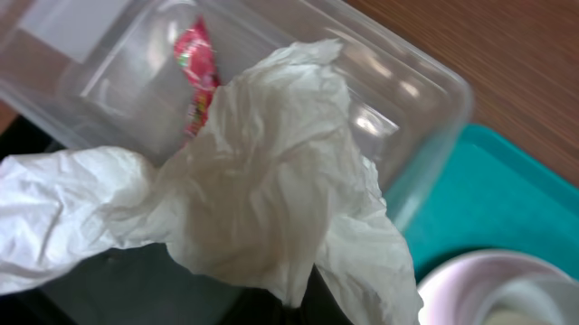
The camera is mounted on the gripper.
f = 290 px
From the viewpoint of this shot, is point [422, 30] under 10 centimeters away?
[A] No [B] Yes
A
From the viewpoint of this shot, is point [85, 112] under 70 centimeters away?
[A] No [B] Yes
B
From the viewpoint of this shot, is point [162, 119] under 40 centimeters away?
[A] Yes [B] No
A
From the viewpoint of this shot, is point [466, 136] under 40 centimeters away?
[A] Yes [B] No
A
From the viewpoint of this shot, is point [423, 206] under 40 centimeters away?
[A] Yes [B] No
A
